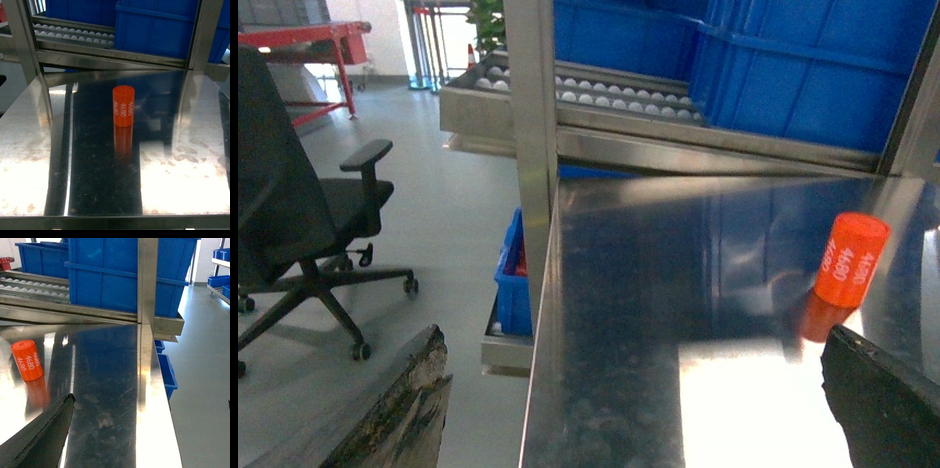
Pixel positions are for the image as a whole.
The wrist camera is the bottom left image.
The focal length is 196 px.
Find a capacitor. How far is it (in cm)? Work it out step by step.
Position in the image: (26, 360)
Opposite edges: (20, 340), (35, 379)
Apparent size = sqrt((35 - 20)^2 + (379 - 340)^2) = 42 px
Physical size: about 9.2 cm
Distance from the camera = focal length * physical size / apparent size = 196 * 9.2 / 42 = 42.9 cm
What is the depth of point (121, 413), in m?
0.361
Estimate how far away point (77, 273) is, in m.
0.749
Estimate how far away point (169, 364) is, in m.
1.246
